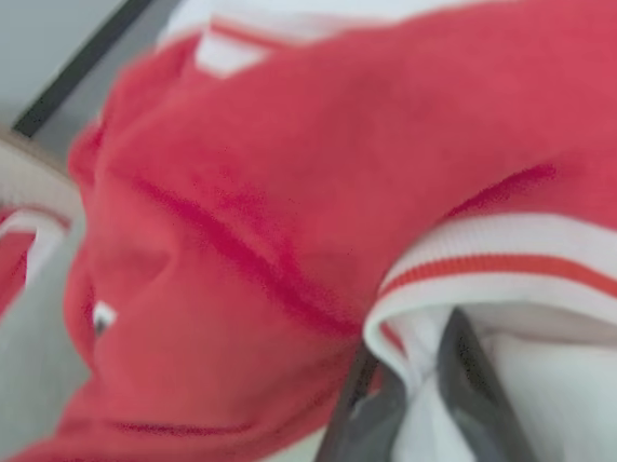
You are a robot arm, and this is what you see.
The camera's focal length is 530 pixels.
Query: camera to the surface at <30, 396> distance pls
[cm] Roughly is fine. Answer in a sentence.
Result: The estimated depth of the surface at <30, 396> from the camera is 17 cm.
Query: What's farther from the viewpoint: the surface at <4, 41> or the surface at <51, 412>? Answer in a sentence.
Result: Comparing the surface at <51, 412> and the surface at <4, 41>, the more distant object is the surface at <4, 41>.
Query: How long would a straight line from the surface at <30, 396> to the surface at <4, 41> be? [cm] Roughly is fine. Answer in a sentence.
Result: Measured in 3D, the distance from the surface at <30, 396> to the surface at <4, 41> is 49 cm.
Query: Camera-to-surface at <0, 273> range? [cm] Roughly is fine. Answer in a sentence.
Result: The z-distance from the camera to the surface at <0, 273> is 53 cm.
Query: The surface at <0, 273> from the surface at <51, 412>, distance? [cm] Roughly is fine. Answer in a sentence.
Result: The real-world distance between the surface at <0, 273> and the surface at <51, 412> is approximately 41 cm.
